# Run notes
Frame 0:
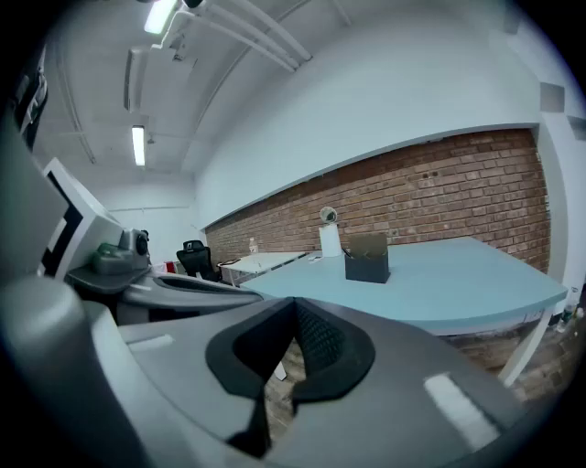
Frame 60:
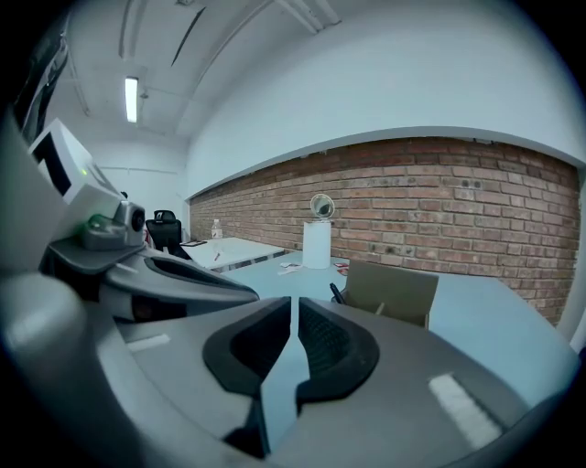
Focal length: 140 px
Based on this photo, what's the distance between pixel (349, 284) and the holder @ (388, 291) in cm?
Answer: 7.4
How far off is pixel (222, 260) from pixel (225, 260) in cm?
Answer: 2.7
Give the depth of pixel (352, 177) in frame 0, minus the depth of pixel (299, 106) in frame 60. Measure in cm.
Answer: 25.3
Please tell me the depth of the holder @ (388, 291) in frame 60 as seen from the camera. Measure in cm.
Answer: 19.1
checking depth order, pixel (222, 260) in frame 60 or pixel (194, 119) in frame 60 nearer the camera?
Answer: pixel (222, 260) in frame 60
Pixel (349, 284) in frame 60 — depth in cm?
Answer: 24.6
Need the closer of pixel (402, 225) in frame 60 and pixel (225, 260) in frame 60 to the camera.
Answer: pixel (402, 225) in frame 60
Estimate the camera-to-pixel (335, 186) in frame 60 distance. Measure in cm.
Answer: 75.9
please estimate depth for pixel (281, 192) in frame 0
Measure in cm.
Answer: 143.0
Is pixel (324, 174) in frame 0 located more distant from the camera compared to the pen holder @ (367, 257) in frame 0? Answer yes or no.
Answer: Yes.
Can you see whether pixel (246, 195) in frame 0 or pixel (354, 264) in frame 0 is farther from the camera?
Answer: pixel (246, 195) in frame 0
